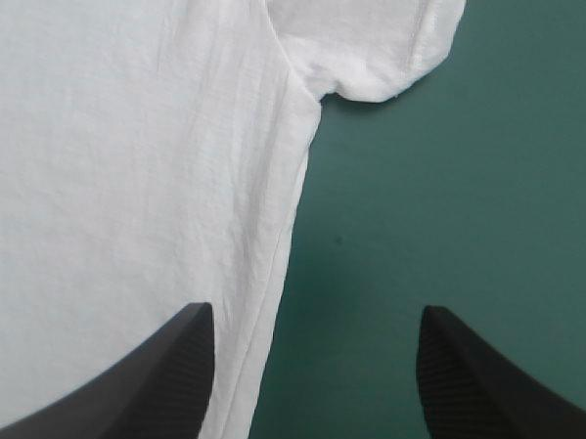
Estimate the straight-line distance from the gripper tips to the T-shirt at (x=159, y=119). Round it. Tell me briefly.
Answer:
Straight-line range from the fingertips to the T-shirt: 17 cm.
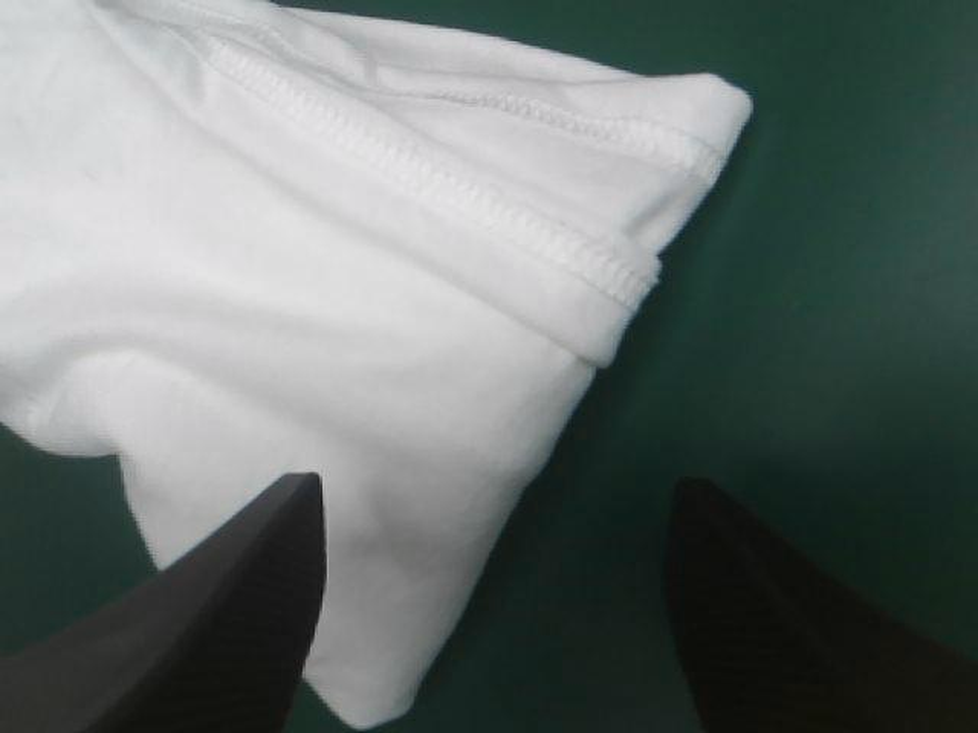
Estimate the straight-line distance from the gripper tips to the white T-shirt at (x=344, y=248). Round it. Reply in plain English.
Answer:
Straight-line range from the fingertips to the white T-shirt: 7 cm.
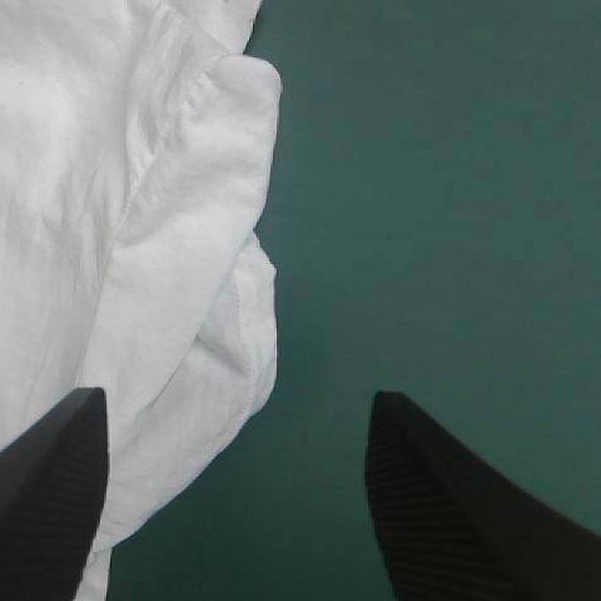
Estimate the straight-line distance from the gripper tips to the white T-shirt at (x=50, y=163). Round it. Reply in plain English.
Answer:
Straight-line range from the fingertips to the white T-shirt: 18 cm.
